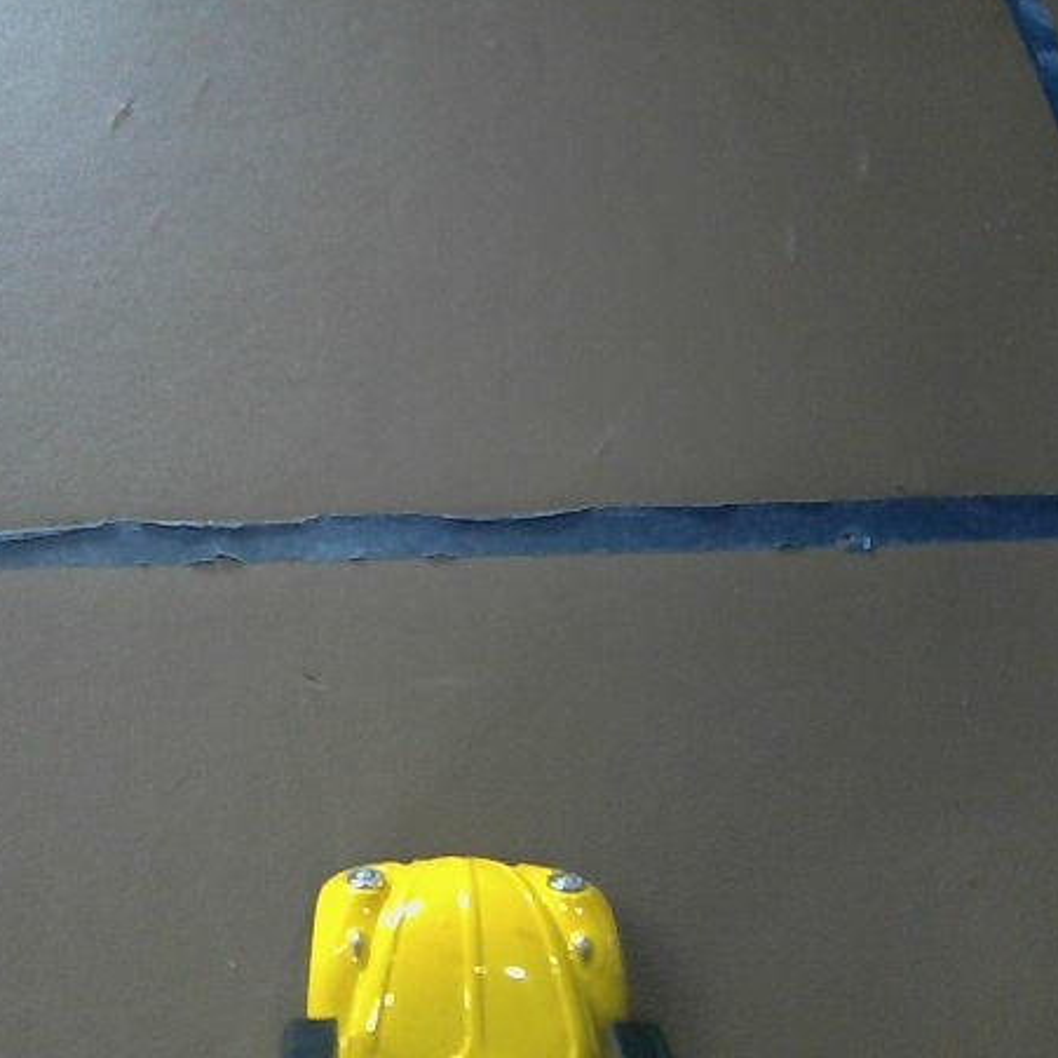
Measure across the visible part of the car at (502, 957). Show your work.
Actual size ≈ 4.2 cm
Opposite edges: (310, 957), (620, 957)
Apparent size = 620 - 310 = 310 px
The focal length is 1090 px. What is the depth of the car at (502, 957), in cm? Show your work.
Depth = focal length * actual size / apparent size = 1090 * 4.2 / 310 = 14.8 cm
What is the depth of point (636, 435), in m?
0.223
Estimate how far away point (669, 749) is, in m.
0.196
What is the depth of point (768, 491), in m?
0.219
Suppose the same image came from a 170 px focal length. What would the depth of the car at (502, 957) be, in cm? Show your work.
Depth = focal length * actual size / apparent size = 170 * 4.2 / 310 = 2.3 cm
